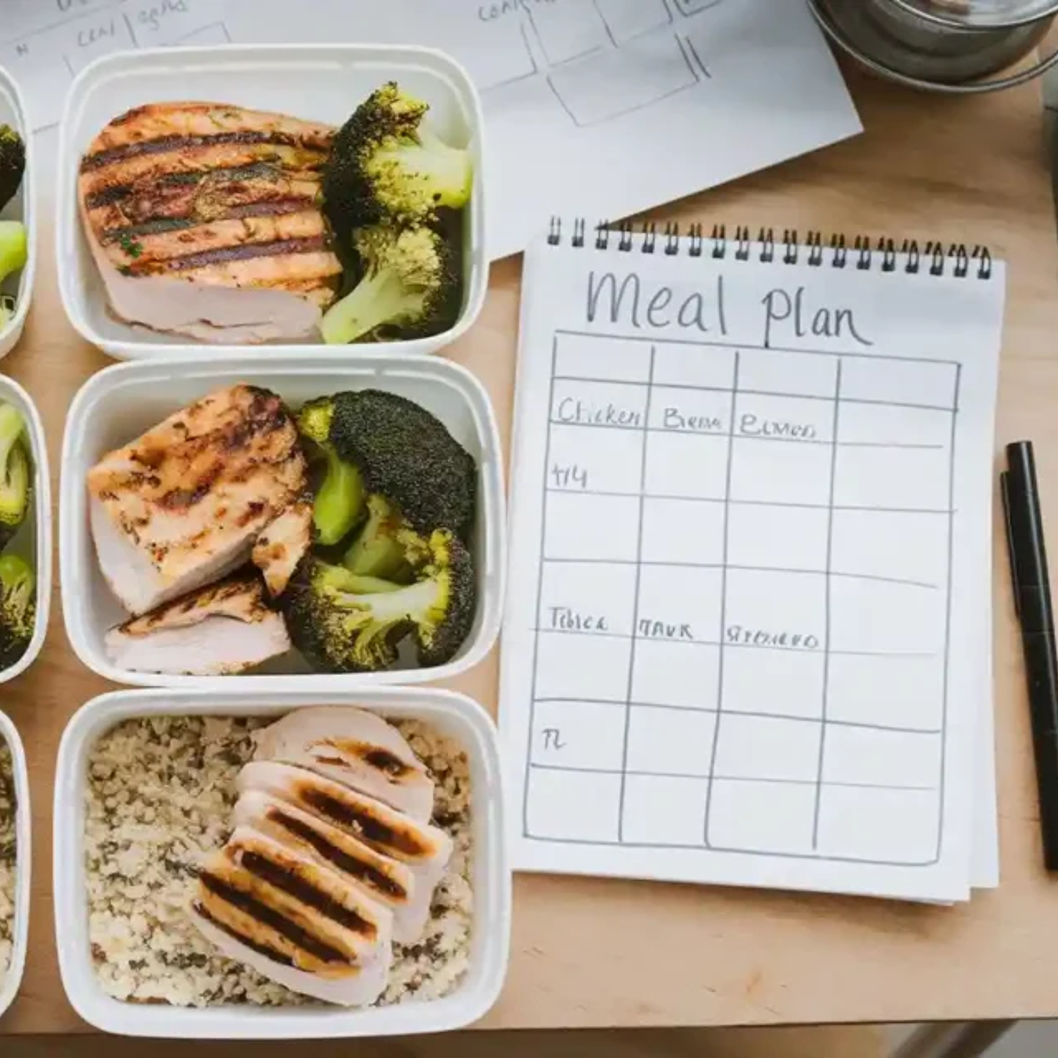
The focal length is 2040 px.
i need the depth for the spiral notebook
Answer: roughly 26.8 in
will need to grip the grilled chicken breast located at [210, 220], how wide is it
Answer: roughly 3.2 in
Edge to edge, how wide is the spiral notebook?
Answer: roughly 6.3 in
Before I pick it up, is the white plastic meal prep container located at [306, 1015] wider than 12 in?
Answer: nope
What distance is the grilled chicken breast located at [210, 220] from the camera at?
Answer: roughly 26.1 in
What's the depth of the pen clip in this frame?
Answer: roughly 26.8 in
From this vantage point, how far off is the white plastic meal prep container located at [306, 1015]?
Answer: roughly 24.6 in
